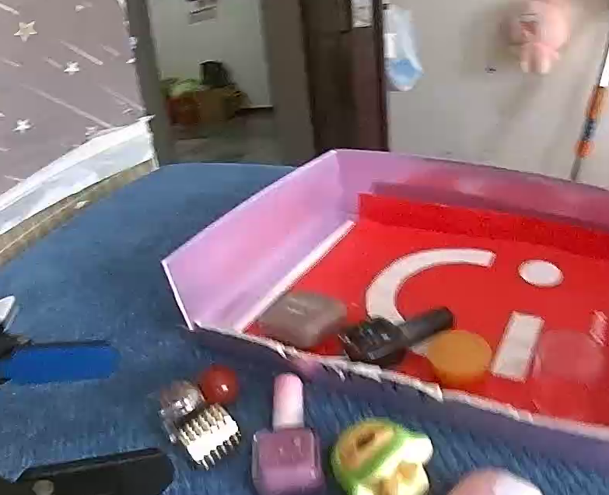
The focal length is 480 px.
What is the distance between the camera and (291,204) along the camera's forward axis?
0.420 metres

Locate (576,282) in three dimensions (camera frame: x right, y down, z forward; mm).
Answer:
(205, 19, 322)

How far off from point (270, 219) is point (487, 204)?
0.183 m

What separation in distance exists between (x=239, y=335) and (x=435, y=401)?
11.9 centimetres

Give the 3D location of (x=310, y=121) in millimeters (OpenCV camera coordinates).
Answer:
(8, -462, 1700)

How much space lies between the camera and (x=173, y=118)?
4735 mm

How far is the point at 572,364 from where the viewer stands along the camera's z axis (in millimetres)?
211

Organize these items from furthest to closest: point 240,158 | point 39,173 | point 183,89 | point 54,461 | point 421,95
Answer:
point 183,89
point 240,158
point 421,95
point 39,173
point 54,461

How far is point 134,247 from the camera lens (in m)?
0.517

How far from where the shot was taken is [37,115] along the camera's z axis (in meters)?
0.753

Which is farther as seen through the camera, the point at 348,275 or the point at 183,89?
the point at 183,89

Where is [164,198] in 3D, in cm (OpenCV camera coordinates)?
(-19.4, -7.6, 64.6)

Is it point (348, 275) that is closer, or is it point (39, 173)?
point (348, 275)

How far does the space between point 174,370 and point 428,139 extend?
139.5cm

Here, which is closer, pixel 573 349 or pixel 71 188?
pixel 573 349

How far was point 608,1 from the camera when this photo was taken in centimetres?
98.8

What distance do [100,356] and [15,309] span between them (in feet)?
1.098

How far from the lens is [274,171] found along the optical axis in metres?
0.646

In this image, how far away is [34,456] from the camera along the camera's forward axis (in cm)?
27.1

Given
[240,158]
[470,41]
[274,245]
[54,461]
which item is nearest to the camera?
[54,461]

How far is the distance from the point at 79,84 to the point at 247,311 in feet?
2.307

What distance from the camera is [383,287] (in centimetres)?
35.9

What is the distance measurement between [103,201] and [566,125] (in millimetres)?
1204
